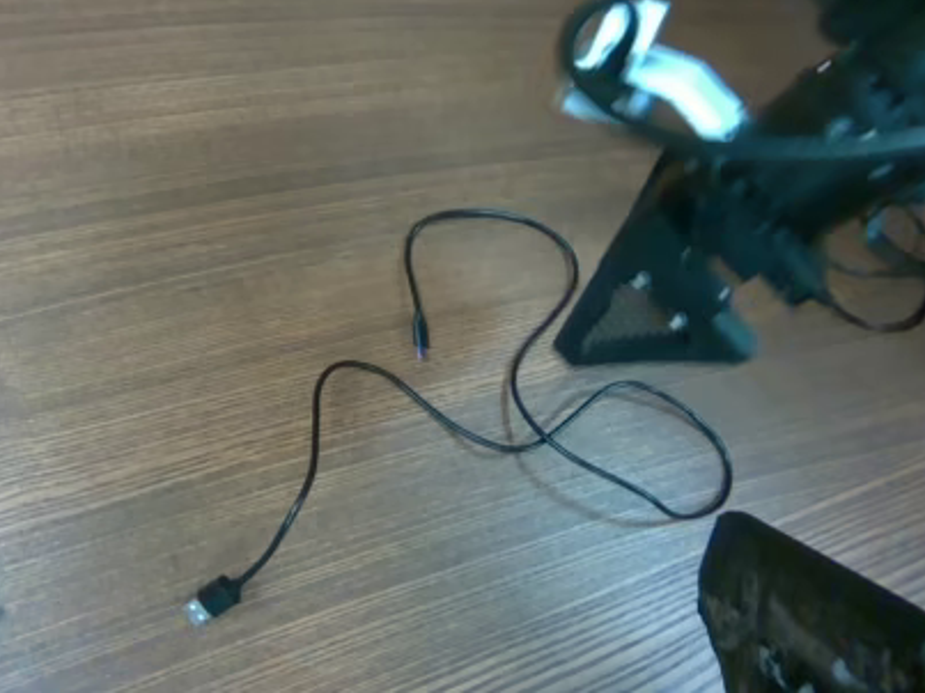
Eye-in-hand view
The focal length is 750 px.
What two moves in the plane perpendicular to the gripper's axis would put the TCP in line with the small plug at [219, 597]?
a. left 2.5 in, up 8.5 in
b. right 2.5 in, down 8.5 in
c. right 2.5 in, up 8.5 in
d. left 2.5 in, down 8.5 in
d
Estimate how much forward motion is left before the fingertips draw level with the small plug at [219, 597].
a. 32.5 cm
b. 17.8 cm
b
